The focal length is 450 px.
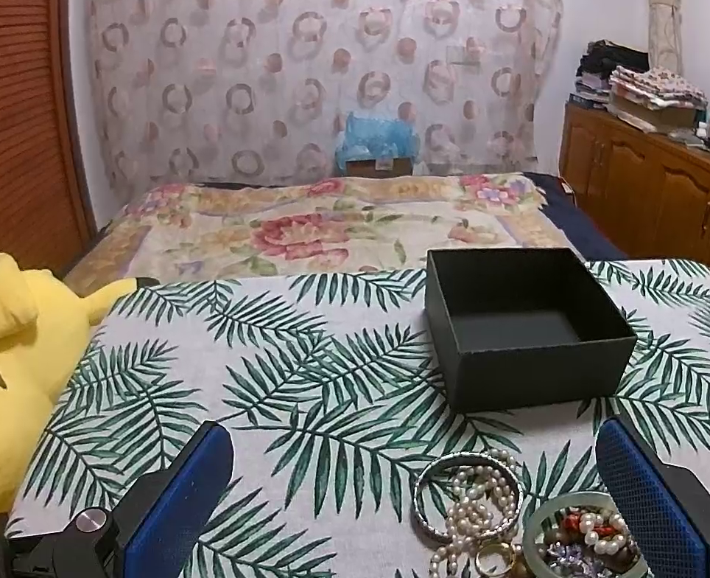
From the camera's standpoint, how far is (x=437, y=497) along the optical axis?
0.238 meters

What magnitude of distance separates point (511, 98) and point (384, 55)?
2.149 ft

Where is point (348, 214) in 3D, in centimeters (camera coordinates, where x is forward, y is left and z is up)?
(131.6, 2.0, 21.6)

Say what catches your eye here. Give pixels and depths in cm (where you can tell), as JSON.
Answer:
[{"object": "palm-leaf cloth", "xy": [284, 383], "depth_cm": 32.3}, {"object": "silver bangle", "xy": [426, 493]}, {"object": "empty black box", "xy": [524, 327], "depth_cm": 36.4}, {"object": "floral bedspread", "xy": [342, 229], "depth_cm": 123.5}, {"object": "pale jade bangle", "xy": [585, 570]}]

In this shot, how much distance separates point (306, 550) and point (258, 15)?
2.128 m

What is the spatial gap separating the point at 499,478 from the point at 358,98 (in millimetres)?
2065

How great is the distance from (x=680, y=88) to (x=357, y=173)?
1451mm

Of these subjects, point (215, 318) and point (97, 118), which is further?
point (97, 118)

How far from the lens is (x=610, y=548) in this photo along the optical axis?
0.574ft

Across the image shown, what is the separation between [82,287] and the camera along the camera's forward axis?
0.891 metres

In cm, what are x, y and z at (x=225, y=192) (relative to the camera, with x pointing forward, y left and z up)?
(146.0, 44.2, 32.0)

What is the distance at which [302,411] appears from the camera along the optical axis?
300 mm

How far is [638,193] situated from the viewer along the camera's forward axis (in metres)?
1.558

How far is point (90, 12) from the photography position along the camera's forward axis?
1637 mm

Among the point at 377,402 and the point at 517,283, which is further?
the point at 517,283

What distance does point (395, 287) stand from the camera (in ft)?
1.396

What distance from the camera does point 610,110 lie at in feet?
5.634

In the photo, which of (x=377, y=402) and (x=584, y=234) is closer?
(x=377, y=402)
